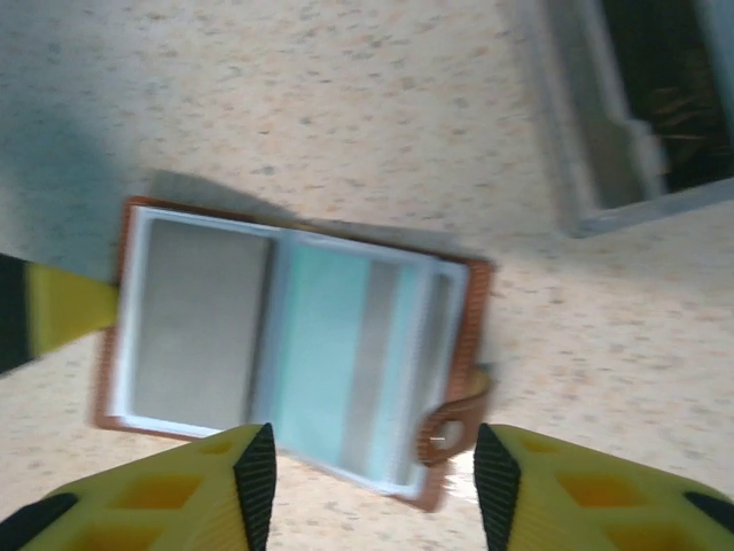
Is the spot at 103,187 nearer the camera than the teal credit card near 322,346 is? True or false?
false
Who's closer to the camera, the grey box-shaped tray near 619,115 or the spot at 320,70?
grey box-shaped tray near 619,115
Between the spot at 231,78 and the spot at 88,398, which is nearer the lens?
spot at 231,78
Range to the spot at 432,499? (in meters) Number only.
0.176
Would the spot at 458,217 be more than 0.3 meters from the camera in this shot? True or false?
false
